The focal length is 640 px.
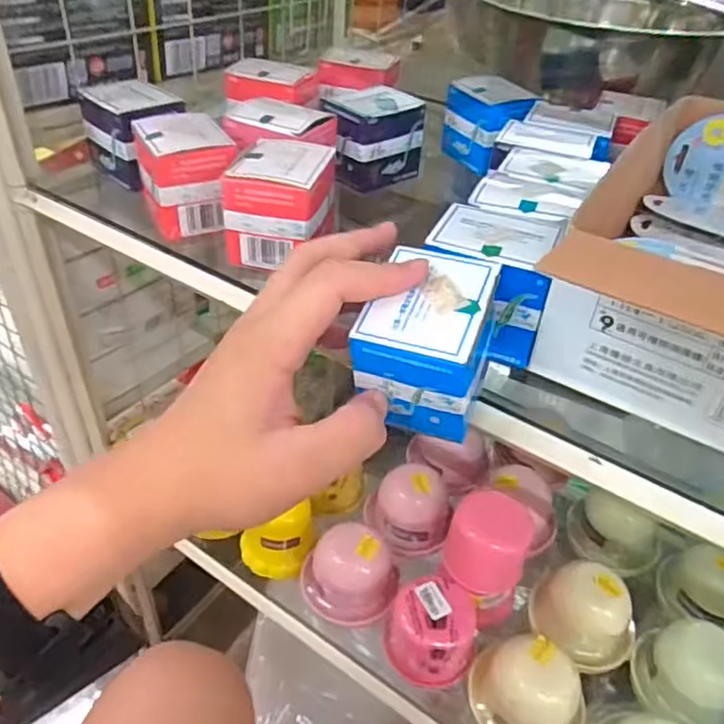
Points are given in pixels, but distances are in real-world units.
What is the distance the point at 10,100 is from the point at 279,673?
2.256 feet

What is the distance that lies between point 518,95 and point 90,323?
0.46 metres

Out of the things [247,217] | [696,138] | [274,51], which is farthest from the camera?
[274,51]

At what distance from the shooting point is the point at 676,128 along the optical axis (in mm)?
470

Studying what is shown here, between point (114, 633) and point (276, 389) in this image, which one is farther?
point (114, 633)

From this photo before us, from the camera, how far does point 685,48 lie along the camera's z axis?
22.49 inches

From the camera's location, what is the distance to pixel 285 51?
0.70 m

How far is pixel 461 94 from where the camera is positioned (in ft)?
1.75

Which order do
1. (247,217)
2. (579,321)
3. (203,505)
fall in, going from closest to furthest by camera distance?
(203,505), (579,321), (247,217)

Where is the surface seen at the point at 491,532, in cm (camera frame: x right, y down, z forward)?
(11.3, 14.9, 55.7)

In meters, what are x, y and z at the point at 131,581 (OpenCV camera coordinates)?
(-0.305, 0.291, 0.849)

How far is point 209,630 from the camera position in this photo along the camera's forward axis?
97.2 centimetres

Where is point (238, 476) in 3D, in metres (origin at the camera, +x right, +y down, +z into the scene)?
(-0.051, 0.047, 0.263)

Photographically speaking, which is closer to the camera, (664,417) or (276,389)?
(276,389)

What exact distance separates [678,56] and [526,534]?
446mm

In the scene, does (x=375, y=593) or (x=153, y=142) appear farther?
(x=375, y=593)

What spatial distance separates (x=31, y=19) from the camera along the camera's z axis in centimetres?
48.5

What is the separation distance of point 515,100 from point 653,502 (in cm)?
35.2

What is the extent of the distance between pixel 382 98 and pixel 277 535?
40.2 cm

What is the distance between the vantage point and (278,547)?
0.62 m

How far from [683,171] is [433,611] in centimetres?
39.8

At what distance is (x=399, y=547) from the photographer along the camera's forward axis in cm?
66.6

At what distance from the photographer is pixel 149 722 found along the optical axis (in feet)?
1.35
